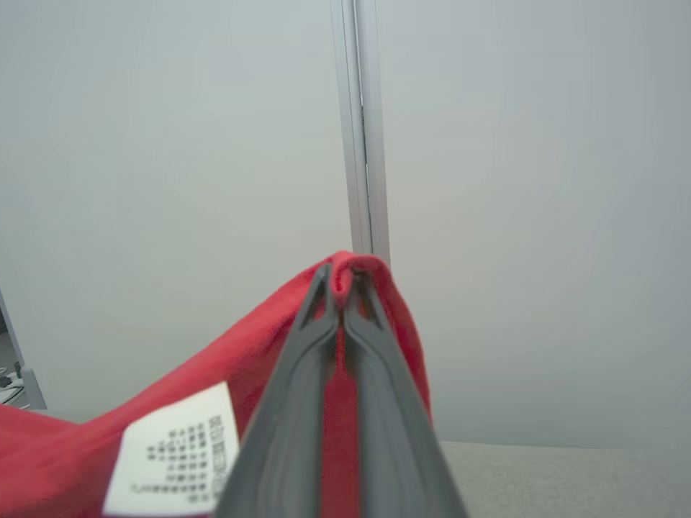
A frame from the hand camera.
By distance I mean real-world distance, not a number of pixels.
Between the spot at <522, 246> and the spot at <215, 110>, the distance is six hundred sixteen millimetres.
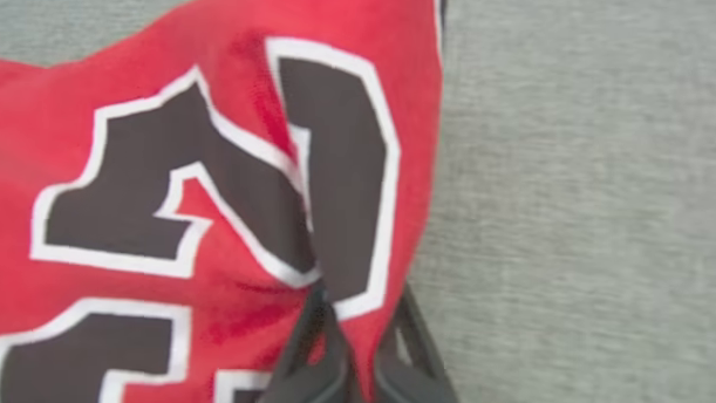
Between the spot at <481, 129> and the spot at <699, 238>, the distance is fifty-seven millimetres.
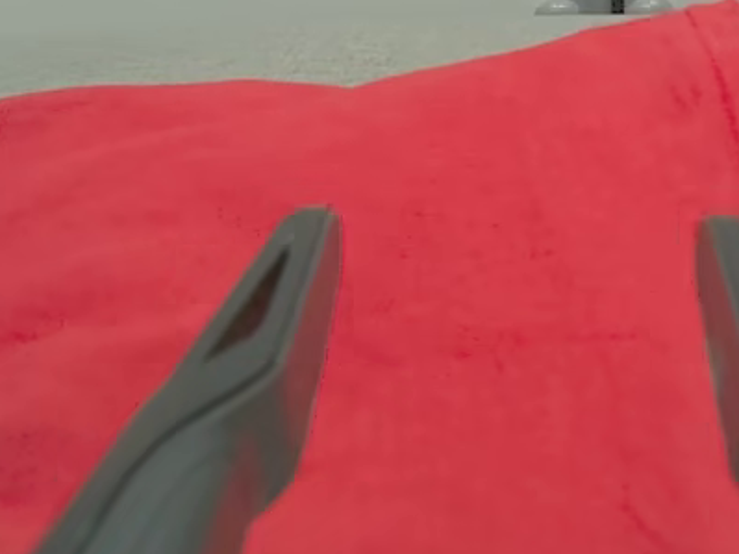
Between the spot at <706, 89> and the spot at <630, 404>, the distance is one hundred nine millimetres.
